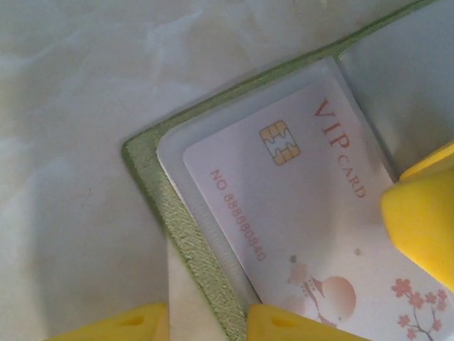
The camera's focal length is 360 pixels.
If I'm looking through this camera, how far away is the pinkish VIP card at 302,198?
That's 10.1 cm.
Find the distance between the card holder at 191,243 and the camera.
Around 9.5 cm.
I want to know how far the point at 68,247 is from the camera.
Close to 8.9 cm.
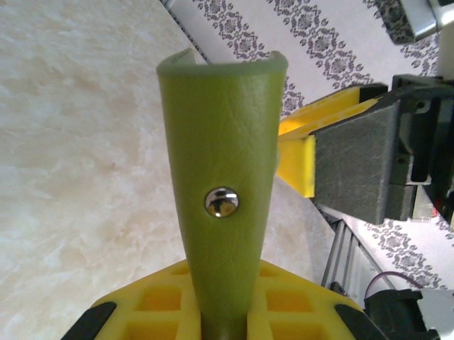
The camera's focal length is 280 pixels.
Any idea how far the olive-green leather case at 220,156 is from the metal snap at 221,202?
About 0.9 cm, straight-line.
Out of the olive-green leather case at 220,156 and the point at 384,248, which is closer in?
That would be the olive-green leather case at 220,156.
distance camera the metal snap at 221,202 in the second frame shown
I'd estimate 5.0 cm.
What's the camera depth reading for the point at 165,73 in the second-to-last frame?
The depth is 10.7 cm.
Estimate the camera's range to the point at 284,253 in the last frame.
That's 48.2 cm.
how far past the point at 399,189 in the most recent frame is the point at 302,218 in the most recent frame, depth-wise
About 45.1 cm.
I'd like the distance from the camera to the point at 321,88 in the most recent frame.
Roughly 62.5 cm from the viewpoint.
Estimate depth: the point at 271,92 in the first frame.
10.5 cm.
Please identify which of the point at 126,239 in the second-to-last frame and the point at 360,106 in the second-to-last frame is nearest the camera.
The nearer one is the point at 126,239 in the second-to-last frame.
